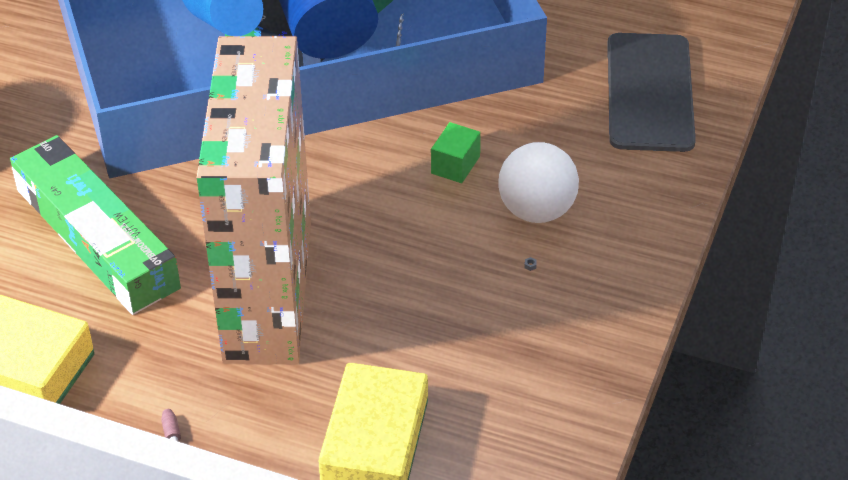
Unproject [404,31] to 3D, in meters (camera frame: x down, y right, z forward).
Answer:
(-0.196, -0.018, 1.608)

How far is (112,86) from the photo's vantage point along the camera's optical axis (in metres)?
1.555

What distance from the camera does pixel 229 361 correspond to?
1326 millimetres

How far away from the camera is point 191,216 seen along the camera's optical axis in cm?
144.2

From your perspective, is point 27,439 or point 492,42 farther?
point 492,42

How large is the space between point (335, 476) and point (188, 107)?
0.381 m

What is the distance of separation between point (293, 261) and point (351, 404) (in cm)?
11.5

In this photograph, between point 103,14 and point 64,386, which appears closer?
point 64,386

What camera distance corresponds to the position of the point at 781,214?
2.197 meters

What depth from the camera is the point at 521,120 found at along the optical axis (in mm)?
1524

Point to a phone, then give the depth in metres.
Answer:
(650, 92), 1.537 metres

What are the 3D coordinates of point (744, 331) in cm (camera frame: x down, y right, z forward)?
(12.7, 44.4, 237.0)

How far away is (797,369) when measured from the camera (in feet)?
7.957

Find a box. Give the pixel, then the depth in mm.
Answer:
[256, 199], 1200 mm

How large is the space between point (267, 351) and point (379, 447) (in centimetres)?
13.9

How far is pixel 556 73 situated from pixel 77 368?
528 mm

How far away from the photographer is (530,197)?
4.563 feet

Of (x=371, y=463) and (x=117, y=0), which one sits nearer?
(x=371, y=463)

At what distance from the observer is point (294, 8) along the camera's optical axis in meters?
1.474
